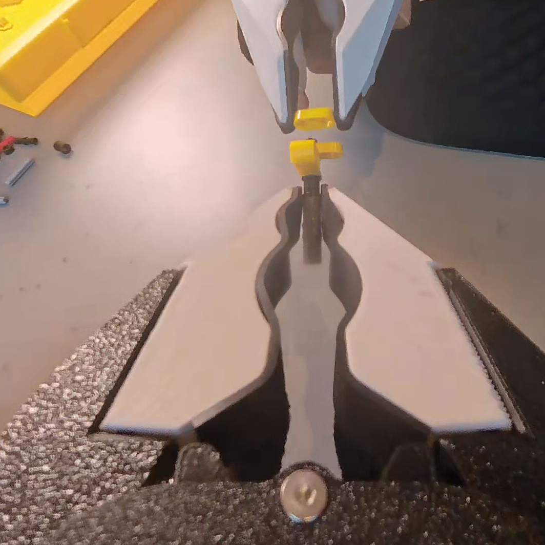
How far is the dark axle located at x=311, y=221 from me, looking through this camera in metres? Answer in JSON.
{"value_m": 0.142}
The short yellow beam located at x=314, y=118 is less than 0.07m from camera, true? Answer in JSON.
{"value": false}
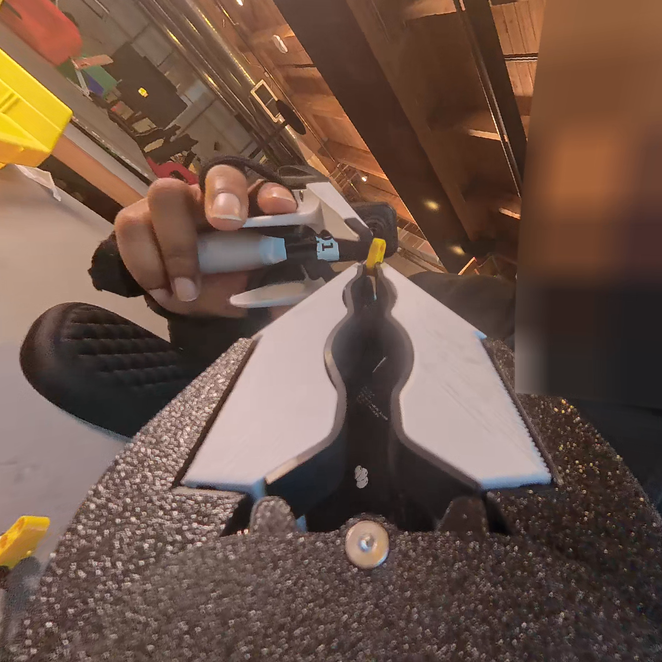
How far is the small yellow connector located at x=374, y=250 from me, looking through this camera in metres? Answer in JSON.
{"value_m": 0.140}
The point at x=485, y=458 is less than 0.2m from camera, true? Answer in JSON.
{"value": true}
